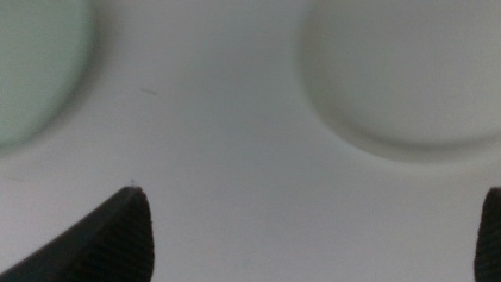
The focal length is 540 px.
**Question:** Camera view: the white bowl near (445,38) left or right of the gripper?
**Answer:** Right

**Question:** Report the distance the white bowl lies ahead of the fingertips along the gripper's heading.
**Answer:** 26.2 centimetres

